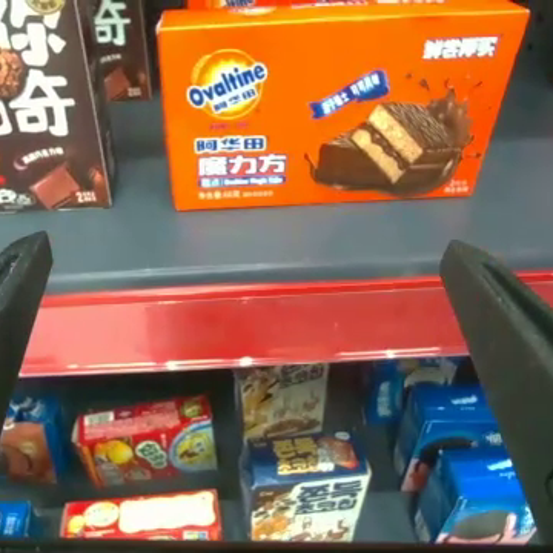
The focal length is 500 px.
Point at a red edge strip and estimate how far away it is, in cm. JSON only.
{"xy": [225, 324], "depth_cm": 23.6}
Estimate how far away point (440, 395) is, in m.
0.506
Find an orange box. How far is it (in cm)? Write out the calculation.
Position in the image: (331, 100)
Edge pixels: (165, 111), (501, 95)
Size in pixels = √((501 − 165)² + (111 − 95)²) = 336 px
Real size ≈ 15.7 cm
Distance = focal length × real size ÷ size in pixels = 500 × 15.7 ÷ 336 = 23.4 cm
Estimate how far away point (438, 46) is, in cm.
21.6
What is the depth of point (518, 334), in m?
0.092
